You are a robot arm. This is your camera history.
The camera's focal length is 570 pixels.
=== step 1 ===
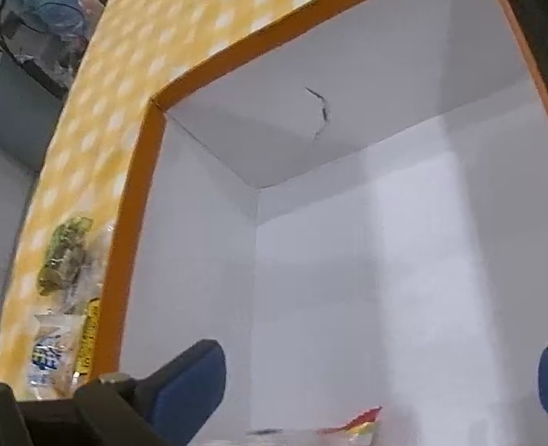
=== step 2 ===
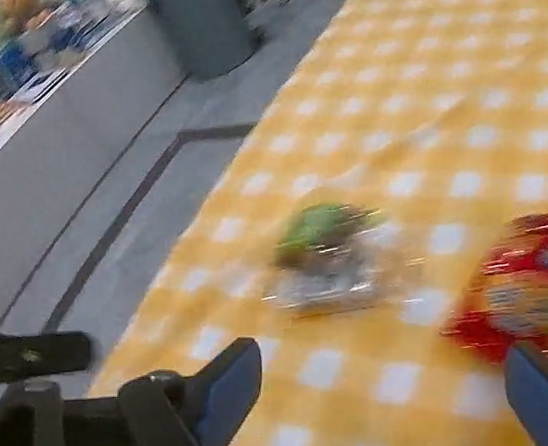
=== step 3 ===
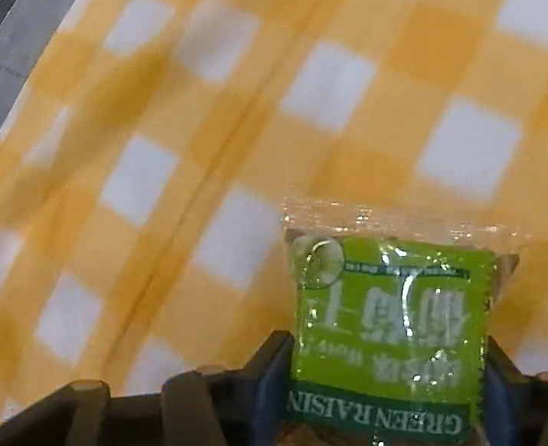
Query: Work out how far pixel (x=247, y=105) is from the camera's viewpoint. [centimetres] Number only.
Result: 20.9
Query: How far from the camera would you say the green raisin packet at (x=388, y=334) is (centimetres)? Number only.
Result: 11.9
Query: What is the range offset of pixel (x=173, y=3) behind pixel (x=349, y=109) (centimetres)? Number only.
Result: 4.3
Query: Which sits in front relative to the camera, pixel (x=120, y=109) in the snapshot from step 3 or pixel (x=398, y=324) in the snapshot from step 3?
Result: pixel (x=398, y=324) in the snapshot from step 3
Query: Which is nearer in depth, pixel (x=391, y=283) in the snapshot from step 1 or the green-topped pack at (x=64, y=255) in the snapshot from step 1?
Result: pixel (x=391, y=283) in the snapshot from step 1
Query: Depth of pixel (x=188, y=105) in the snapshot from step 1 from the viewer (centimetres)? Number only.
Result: 34.6
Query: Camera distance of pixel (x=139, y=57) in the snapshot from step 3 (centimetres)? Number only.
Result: 23.1
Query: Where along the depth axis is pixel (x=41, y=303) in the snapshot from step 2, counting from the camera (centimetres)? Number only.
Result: 135.0
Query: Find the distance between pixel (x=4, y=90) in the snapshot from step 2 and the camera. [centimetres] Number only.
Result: 164.5
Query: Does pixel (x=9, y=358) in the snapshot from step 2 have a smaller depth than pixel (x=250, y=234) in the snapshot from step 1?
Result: yep
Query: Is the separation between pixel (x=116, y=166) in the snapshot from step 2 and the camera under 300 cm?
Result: yep
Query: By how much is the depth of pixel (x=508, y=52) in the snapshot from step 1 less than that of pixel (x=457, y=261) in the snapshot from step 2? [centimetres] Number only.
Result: 10.8
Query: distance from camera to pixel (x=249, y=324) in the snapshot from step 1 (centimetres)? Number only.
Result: 35.2
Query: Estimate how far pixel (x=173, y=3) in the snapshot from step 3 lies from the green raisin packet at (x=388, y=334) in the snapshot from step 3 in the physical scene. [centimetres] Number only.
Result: 18.3
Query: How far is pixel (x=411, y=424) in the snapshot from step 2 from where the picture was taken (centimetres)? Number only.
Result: 33.0
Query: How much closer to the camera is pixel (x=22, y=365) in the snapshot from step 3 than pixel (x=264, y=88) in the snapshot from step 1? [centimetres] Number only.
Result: 11.3
